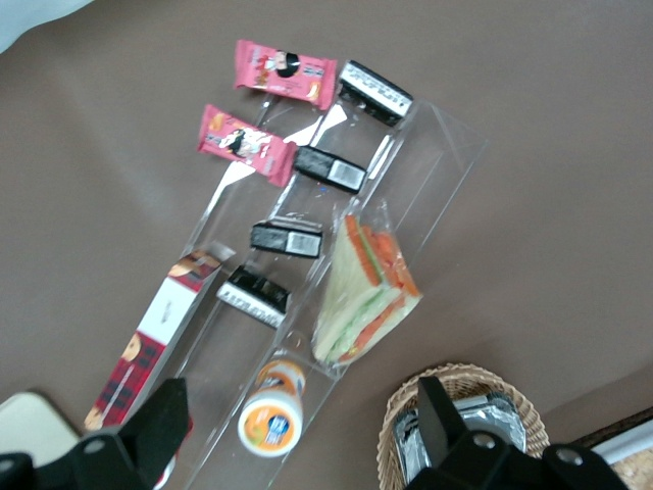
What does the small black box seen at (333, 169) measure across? Approximately 2.8 cm
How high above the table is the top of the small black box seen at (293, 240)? Approximately 14.6 cm
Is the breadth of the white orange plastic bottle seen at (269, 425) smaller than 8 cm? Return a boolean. True
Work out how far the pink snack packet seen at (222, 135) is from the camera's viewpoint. Approximately 46.8 cm
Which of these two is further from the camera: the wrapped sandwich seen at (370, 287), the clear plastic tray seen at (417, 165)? The clear plastic tray
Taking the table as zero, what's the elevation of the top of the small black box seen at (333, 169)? Approximately 14.5 cm
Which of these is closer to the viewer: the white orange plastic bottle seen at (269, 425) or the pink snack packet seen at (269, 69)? The white orange plastic bottle
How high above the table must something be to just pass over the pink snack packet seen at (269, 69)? Approximately 6.9 cm
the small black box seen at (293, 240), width Approximately 3.1 cm
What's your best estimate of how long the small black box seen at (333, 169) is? Approximately 7.4 cm
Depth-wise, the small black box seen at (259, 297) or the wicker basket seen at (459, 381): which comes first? The small black box
